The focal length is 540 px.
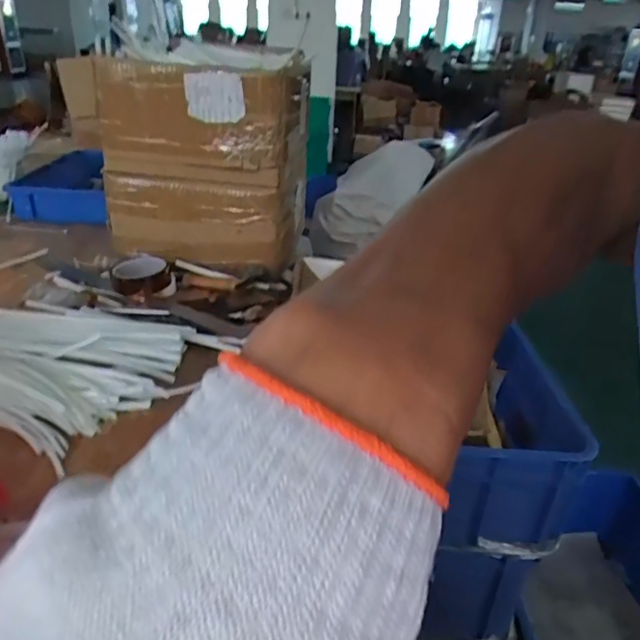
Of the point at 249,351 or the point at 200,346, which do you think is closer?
the point at 249,351

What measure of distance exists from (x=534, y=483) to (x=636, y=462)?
3.045 feet

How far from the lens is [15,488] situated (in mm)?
530

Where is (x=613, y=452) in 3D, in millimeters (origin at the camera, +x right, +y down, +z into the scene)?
(832, 376, 1529)

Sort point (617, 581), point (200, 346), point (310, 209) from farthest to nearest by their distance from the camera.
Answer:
point (310, 209), point (617, 581), point (200, 346)

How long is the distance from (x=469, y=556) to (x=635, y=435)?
1.10 m

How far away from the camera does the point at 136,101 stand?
3.055 feet

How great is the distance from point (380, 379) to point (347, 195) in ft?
8.59

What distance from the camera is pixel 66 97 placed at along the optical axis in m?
1.68

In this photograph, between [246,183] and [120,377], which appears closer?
[120,377]

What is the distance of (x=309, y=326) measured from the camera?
0.14 m

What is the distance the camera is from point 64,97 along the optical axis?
1696 mm

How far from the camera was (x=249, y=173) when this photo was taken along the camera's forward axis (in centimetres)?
96.2

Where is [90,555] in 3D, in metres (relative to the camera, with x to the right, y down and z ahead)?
(-0.048, 0.049, 0.112)

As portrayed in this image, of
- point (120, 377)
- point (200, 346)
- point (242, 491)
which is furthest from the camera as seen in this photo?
point (200, 346)

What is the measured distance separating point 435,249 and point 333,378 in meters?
0.07

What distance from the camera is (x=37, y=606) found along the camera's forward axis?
109mm

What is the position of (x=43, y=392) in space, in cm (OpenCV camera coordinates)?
(-31.2, 8.2, 60.9)

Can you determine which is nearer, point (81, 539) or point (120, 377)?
point (81, 539)

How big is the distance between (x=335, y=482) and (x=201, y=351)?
68.1 cm

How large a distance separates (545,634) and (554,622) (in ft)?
0.15

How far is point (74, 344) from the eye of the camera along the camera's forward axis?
702 mm

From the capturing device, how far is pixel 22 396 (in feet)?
1.98
